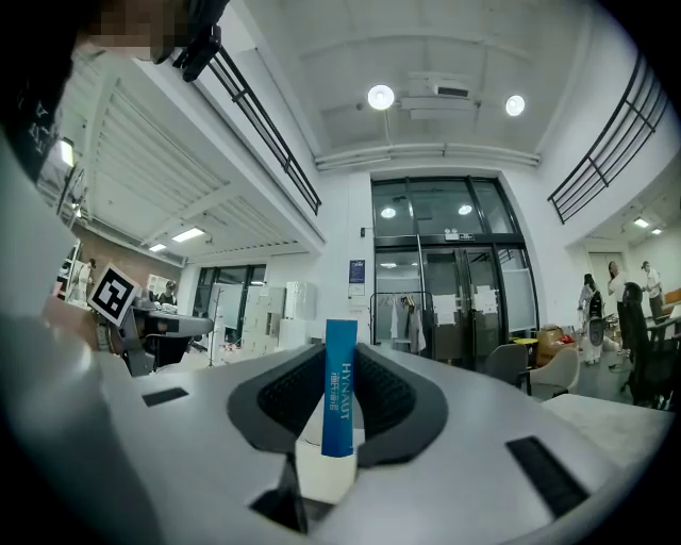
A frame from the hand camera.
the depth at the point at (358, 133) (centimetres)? Close to 367.3 cm.
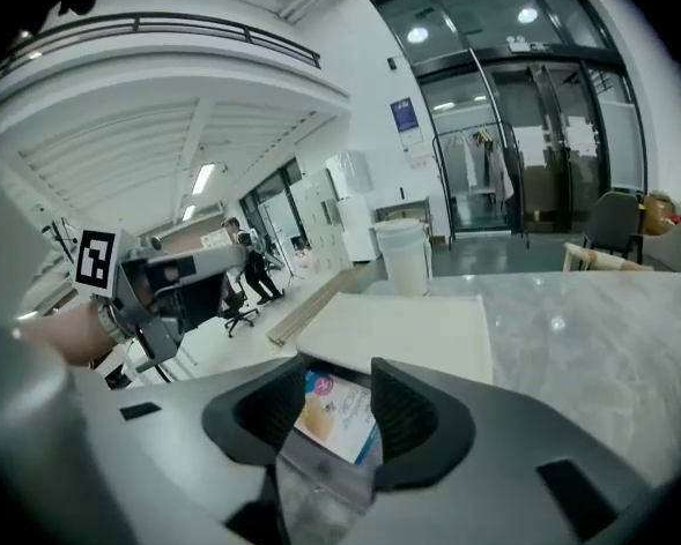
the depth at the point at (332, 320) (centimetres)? Close to 27.7 cm.
